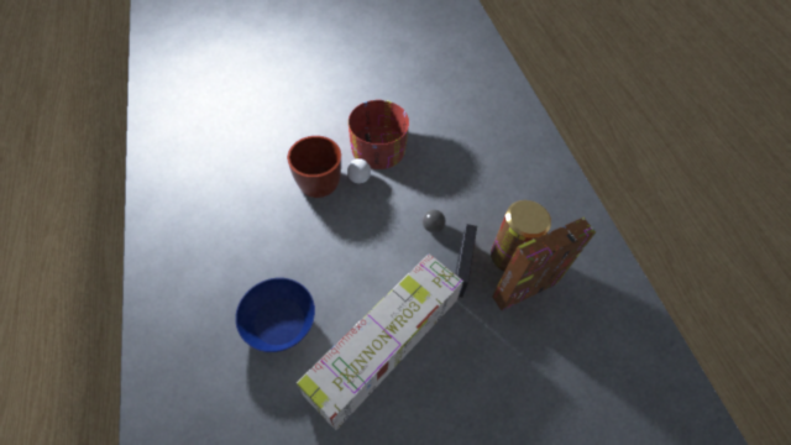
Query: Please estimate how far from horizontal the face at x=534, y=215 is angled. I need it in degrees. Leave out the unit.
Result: 0
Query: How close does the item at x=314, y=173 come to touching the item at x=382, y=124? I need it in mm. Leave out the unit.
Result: 34
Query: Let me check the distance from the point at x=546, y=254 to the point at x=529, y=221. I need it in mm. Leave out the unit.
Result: 85
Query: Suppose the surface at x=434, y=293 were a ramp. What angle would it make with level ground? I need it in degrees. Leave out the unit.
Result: 0
